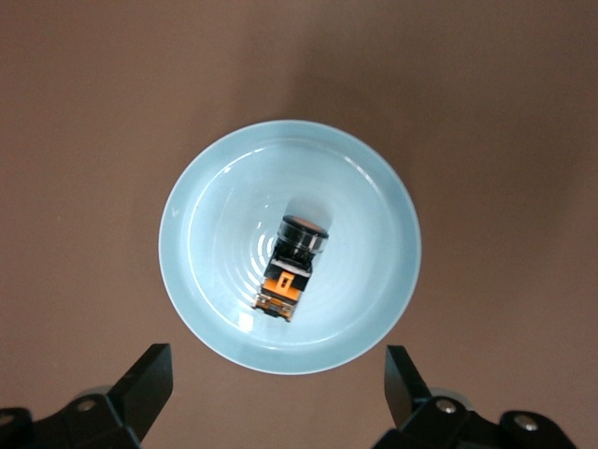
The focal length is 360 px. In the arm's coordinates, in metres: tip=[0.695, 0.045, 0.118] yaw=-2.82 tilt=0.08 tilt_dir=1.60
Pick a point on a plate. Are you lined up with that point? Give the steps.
Plate: at (216, 242)
Going straight down, the gripper lands at: (289, 302)
Offset right in the picture ≈ -0.055 m
Offset up in the picture ≈ 0.035 m
Picture right, in the arm's axes = (cos(yaw), sin(yaw)) = (cos(-2.82), sin(-2.82)) = (-0.949, -0.316)
Picture up, in the arm's axes = (-sin(yaw), cos(yaw)) = (0.316, -0.949)
Move = offset right · picture right + offset up · picture up = -0.055 · (-0.949, -0.316) + 0.035 · (0.316, -0.949) = (0.063, -0.016) m
Target = tip + move = (0.695, 0.045) + (0.063, -0.016) = (0.758, 0.029) m
Distance to move = √(0.063² + (-0.016)²) = 0.065 m
Lined up (within 0.02 m)? 0.065 ≥ 0.02, so no
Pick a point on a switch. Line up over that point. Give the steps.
Switch: at (292, 266)
Going straight down, the gripper lands at: (289, 302)
Offset right in the picture ≈ 0.003 m
Offset up in the picture ≈ 0.025 m
Picture right, in the arm's axes = (cos(yaw), sin(yaw)) = (cos(-2.82), sin(-2.82)) = (-0.949, -0.316)
Picture up, in the arm's axes = (-sin(yaw), cos(yaw)) = (0.316, -0.949)
Move = offset right · picture right + offset up · picture up = 0.003 · (-0.949, -0.316) + 0.025 · (0.316, -0.949) = (0.005, -0.025) m
Target = tip + move = (0.695, 0.045) + (0.005, -0.025) = (0.700, 0.020) m
Distance to move = √(0.005² + (-0.025)²) = 0.025 m
Lined up to begin with (within 0.02 m)? 0.025 ≥ 0.02, so no
